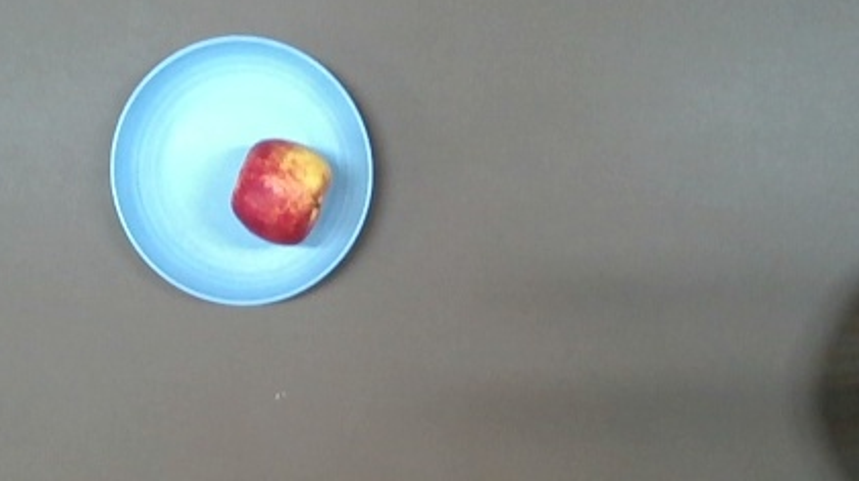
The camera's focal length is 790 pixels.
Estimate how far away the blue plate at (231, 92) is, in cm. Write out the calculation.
Real size ~ 20.0 cm
Opposite edges: (242, 37), (242, 304)
Size in the image = 304 - 37 = 267 px
Distance from the camera = focal length * real size / size in the image = 790 * 20.0 / 267 = 59.2 cm
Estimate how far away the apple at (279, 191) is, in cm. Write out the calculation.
Real size ~ 7.0 cm
Opposite edges: (263, 236), (298, 143)
Size in the image = sqrt((298 - 263)**2 + (236 - 143)**2) = 99 px
Distance from the camera = focal length * real size / size in the image = 790 * 7.0 / 99 = 55.9 cm
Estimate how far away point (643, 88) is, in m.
0.594
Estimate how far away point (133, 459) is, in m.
0.663
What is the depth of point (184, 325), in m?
0.641
